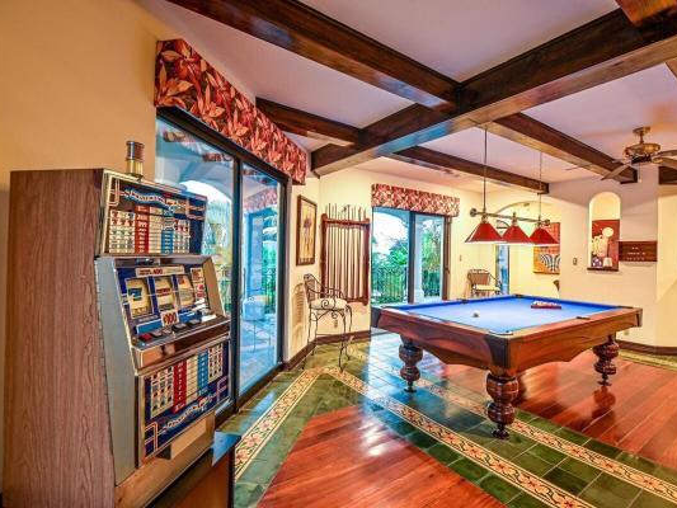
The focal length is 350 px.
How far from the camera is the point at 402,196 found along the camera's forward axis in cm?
583

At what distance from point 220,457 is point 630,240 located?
6091 millimetres

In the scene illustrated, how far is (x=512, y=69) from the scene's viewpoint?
228 centimetres

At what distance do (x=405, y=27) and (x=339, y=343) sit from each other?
418 cm

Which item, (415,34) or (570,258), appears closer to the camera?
(415,34)

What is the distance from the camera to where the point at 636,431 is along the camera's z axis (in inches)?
104

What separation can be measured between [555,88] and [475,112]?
1.75ft

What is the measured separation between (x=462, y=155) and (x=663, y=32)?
295cm

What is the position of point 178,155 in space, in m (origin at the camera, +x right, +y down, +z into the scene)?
(-1.11, -0.69, 2.50)

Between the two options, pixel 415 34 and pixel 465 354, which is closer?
pixel 415 34

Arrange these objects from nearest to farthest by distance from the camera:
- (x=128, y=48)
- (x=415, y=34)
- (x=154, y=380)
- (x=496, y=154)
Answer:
(x=154, y=380), (x=128, y=48), (x=415, y=34), (x=496, y=154)

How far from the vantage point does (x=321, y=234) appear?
5.10 meters

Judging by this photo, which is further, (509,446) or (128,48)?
(509,446)

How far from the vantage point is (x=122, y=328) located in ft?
3.35

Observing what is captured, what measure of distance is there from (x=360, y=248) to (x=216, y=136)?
10.6 ft

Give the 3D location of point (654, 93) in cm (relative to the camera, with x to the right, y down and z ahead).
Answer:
(247, -126, 263)

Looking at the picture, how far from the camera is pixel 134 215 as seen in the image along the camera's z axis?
114 centimetres

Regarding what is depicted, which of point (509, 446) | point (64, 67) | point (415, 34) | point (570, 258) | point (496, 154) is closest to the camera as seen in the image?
point (64, 67)

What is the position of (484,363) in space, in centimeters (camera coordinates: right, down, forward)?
(108, 81, 254)

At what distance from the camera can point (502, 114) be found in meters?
2.58

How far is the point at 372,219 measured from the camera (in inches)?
226

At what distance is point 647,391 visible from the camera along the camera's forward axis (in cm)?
337

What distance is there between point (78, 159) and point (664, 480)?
3.56 meters
